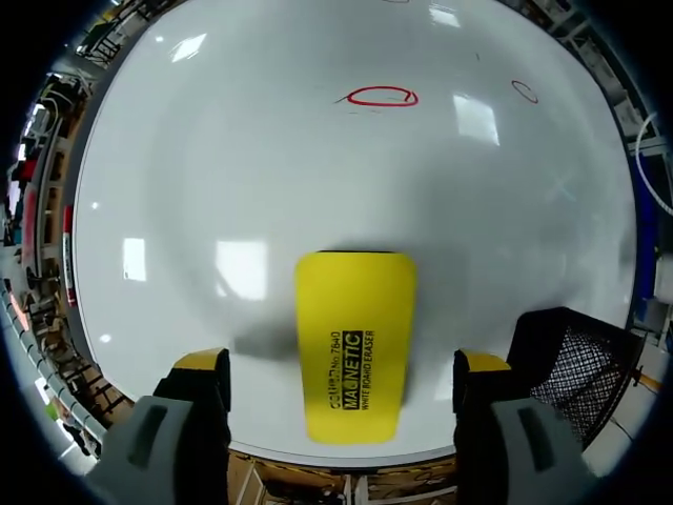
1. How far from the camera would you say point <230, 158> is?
Around 4.3 in.
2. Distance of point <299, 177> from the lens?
Around 4.3 in.
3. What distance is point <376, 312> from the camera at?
Around 3.5 in.
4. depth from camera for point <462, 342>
Around 4.6 in.
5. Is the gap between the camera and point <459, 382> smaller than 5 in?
Yes.
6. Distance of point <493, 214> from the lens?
Around 4.3 in.
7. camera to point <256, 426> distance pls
Around 4.9 in.
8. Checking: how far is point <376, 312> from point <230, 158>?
Around 4.5 in.
